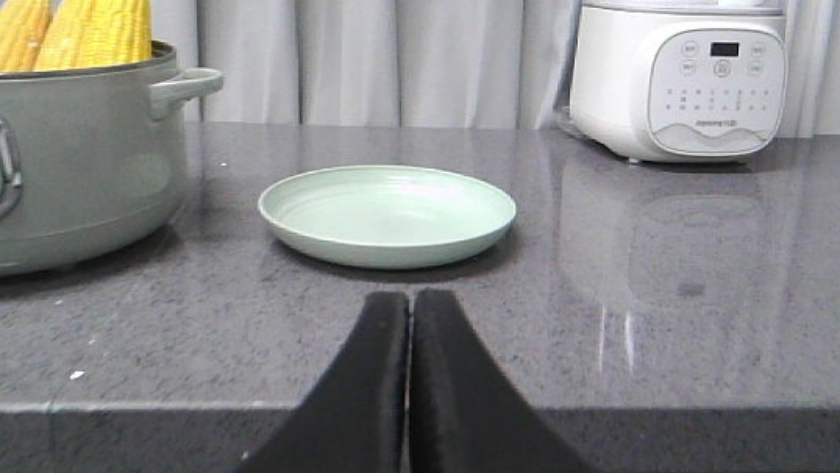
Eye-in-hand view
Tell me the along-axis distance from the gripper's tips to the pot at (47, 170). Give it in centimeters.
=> 33.5
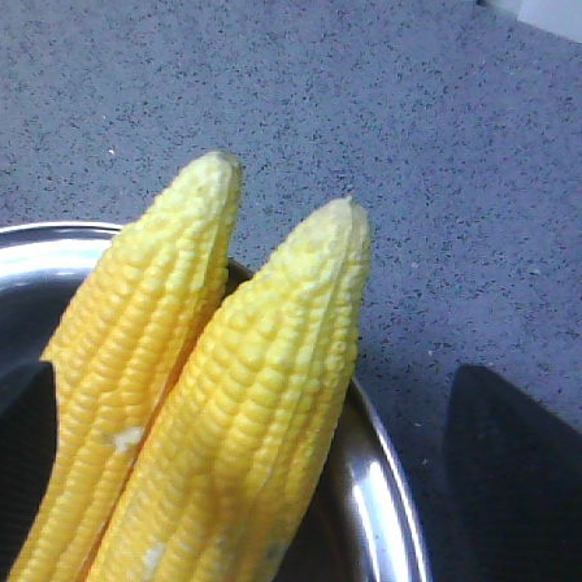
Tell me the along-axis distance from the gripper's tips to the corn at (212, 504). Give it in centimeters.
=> 3.0
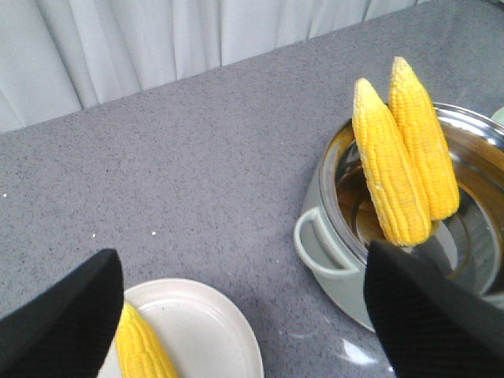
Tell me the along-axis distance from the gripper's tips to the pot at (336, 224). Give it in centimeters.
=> 21.6
